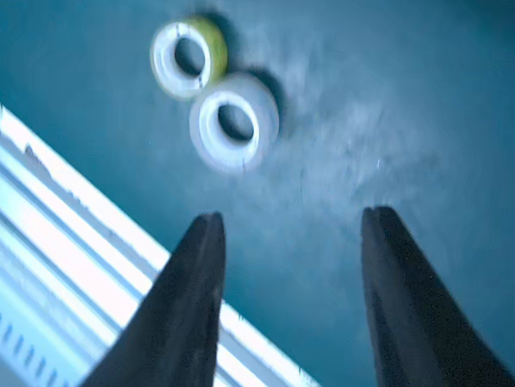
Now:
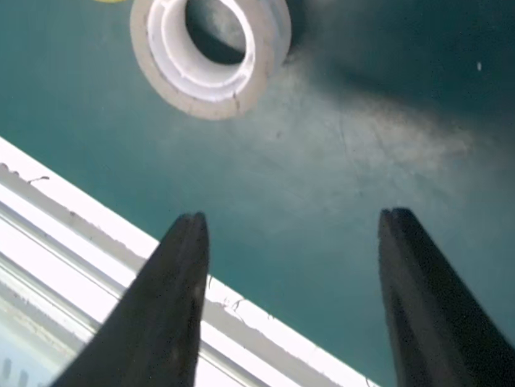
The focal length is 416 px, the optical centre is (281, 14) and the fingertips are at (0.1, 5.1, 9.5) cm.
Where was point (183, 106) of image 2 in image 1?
[211, 166]
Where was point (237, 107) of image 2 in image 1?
[243, 170]
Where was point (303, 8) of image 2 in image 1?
[286, 117]
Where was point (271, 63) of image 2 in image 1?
[265, 147]
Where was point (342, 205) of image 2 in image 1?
[295, 240]
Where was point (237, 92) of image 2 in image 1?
[244, 161]
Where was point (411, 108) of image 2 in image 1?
[340, 183]
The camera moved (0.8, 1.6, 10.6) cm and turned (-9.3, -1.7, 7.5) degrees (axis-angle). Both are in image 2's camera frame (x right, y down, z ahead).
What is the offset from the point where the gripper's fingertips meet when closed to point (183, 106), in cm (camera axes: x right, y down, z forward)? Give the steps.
Match in image 1: (211, 166)
Lens distortion: small
Corrected for the turn = (211, 166) rotated by (9.3, 1.7, -7.5) degrees = (242, 99)
Parallax in x = 242 − 183 = 59 px
Pixels from centre = 242 − 281 = -39 px
Depth = (focal length × move right − pixels from centre × move ahead) / parallax = (416 × 0.8 − (-39) × 10.6) / 59 = (332.8 − (-413.4)) / 59 = 746.2 / 59 = 12.6 cm
Right of the camera ≈ -3.0 cm
Down from the camera ≈ 2.6 cm
From the fingertips = (right, down, depth) − fingertips = (-3.0, 2.6, 12.6) − (0.1, 5.1, 9.5) = (-3.1, -2.5, 3.1) cm
Between the fingers? no
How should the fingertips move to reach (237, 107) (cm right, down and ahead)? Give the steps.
Match in image 1: (243, 170)
Lens distortion: small
Corrected for the turn = (243, 170) rotated by (9.3, 1.7, -7.5) degrees = (272, 99)
Parallax in x = 272 − 237 = 35 px
Pixels from centre = 272 − 281 = -9 px
Depth = (focal length × move right − pixels from centre × move ahead) / parallax = (416 × 0.8 − (-9) × 10.6) / 35 = (332.8 − (-95.4)) / 35 = 428.2 / 35 = 12.2 cm
Right of the camera ≈ -1.3 cm
Down from the camera ≈ 2.5 cm
From the fingertips = (right, down, depth) − fingertips = (-1.3, 2.5, 12.2) − (0.1, 5.1, 9.5) = (-1.4, -2.6, 2.7) cm
Between the fingers? no
